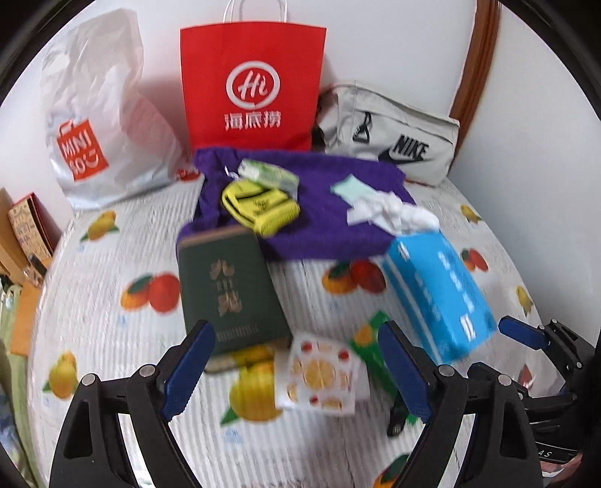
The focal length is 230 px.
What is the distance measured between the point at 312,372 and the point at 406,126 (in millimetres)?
460

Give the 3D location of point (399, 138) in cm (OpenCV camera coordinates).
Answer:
(20.2, -23.9, 37.4)

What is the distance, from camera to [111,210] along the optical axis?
299mm

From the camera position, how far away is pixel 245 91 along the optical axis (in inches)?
11.43

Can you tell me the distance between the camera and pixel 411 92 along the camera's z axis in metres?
0.439

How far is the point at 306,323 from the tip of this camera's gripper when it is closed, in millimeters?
109

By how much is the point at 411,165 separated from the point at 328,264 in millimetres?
316

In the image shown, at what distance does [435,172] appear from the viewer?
17.06 inches

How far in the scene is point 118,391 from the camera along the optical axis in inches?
2.19

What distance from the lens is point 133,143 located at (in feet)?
0.781

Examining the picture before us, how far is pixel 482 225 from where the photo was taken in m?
0.409

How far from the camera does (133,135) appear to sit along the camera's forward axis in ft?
0.753

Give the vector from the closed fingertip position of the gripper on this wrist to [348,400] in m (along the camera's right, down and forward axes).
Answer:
(0.043, 0.080, 0.030)

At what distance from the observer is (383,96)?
1.101 ft

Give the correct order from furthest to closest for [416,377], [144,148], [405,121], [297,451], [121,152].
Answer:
[405,121]
[144,148]
[121,152]
[297,451]
[416,377]

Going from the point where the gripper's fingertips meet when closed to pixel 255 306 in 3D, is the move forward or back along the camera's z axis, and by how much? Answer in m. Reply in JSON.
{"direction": "forward", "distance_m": 0.041}

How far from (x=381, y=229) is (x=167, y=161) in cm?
36.6

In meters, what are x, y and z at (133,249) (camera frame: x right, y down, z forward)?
(-0.226, -0.016, 0.261)

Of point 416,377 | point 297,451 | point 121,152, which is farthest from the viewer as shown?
point 121,152

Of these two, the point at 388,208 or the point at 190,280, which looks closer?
the point at 190,280

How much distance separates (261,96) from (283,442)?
1.491ft

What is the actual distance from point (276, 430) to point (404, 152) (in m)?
0.493

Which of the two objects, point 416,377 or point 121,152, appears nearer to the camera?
point 416,377

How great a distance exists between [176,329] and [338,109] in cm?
43.5

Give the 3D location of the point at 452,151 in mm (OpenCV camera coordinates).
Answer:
(372, -262, 413)

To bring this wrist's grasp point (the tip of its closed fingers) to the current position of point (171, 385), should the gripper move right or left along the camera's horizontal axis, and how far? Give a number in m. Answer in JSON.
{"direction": "left", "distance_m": 0.043}

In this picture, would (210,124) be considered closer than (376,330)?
No
